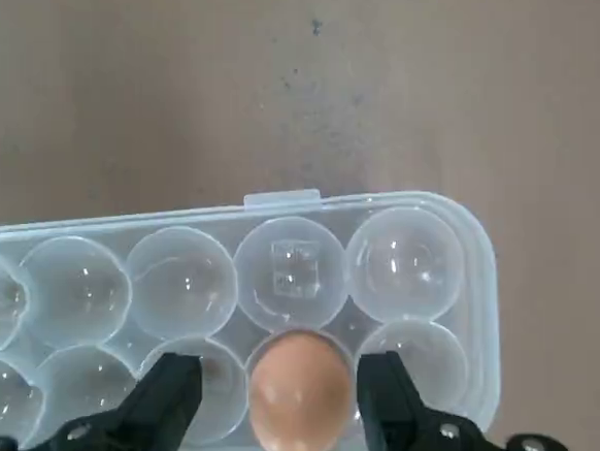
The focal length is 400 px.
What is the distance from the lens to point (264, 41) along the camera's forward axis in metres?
0.193

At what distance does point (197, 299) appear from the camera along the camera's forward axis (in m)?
0.182

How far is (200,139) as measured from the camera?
19.6 cm

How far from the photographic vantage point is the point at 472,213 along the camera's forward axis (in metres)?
0.191

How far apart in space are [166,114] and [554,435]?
24.9 centimetres

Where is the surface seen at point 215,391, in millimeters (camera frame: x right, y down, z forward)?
(-39, 77, 183)

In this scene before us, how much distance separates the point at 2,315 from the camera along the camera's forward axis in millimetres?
192

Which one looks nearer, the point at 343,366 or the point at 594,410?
the point at 343,366

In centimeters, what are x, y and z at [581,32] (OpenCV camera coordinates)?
(13.2, -9.1, 18.7)

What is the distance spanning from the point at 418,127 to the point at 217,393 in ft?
0.516

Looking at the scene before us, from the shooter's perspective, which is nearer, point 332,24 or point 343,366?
point 343,366

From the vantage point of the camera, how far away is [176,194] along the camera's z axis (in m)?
0.197

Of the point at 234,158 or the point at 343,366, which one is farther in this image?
the point at 234,158

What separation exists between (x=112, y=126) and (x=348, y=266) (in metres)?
0.133

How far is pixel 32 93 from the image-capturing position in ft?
0.651

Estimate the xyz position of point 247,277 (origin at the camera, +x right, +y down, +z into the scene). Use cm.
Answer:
(-2.3, 2.3, 17.6)

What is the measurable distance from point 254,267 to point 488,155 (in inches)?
4.84

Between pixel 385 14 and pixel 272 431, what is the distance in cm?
19.0

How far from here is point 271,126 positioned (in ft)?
0.637

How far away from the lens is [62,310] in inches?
7.19

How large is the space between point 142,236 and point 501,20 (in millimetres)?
192
